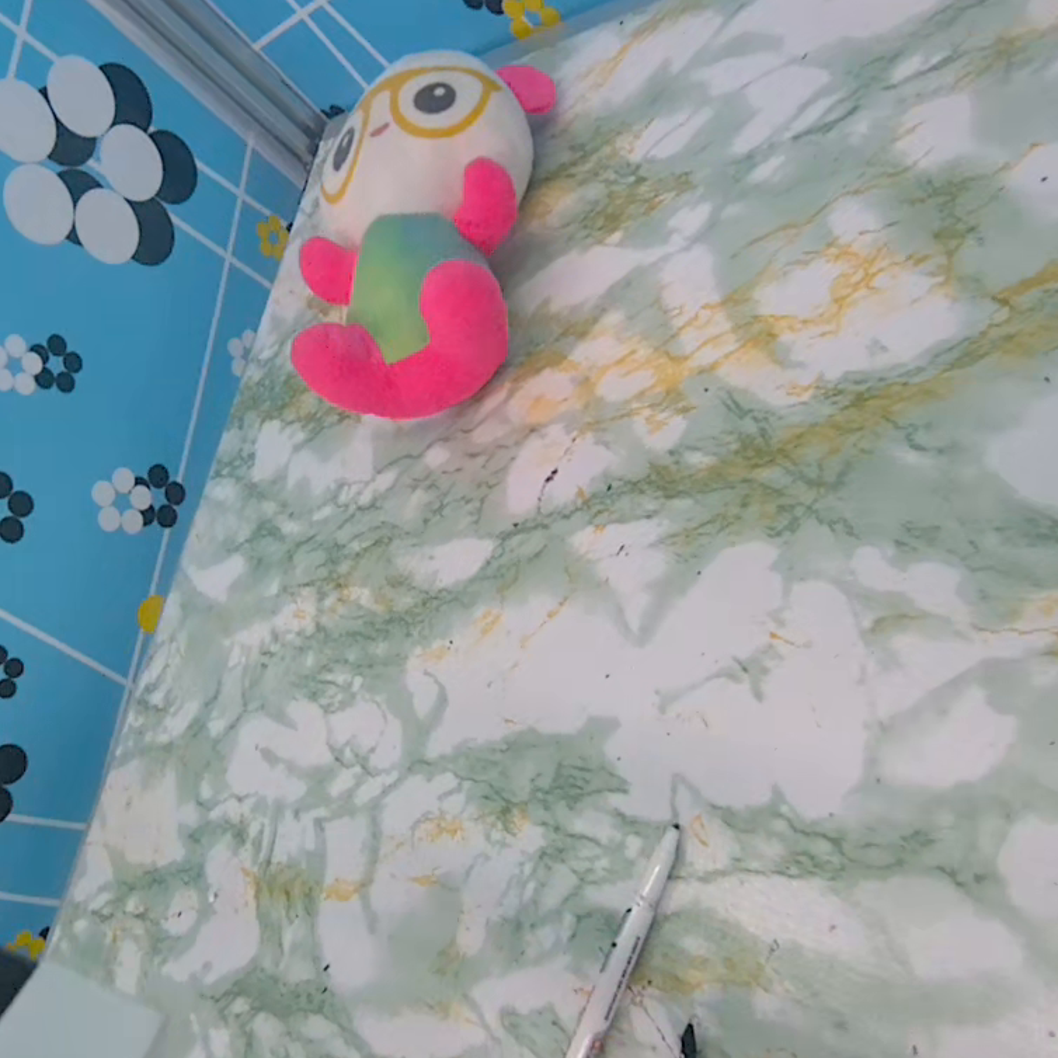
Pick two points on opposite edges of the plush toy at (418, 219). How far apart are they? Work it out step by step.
True size ≈ 18.1 cm
Opposite edges: (382, 417), (450, 52)
Size in pixels = √((450 - 382)² + (417 - 52)²) = 371 px
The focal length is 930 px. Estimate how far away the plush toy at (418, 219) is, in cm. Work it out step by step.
Depth = focal length × true size / size in pixels = 930 × 18.1 / 371 = 45.4 cm
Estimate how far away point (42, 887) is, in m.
0.714
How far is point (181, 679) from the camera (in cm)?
61.5
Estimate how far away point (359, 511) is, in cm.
53.5
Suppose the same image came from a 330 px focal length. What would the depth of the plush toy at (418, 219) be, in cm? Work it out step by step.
Depth = focal length × true size / size in pixels = 330 × 18.1 / 371 = 16.1 cm
